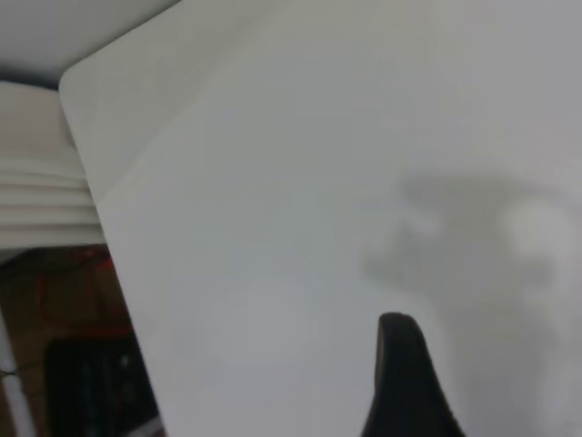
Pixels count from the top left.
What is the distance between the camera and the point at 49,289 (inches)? 78.2 inches
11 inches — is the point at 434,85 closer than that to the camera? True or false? False
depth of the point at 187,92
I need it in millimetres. 584 millimetres
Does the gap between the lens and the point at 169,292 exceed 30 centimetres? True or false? True
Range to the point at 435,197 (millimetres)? 506 millimetres
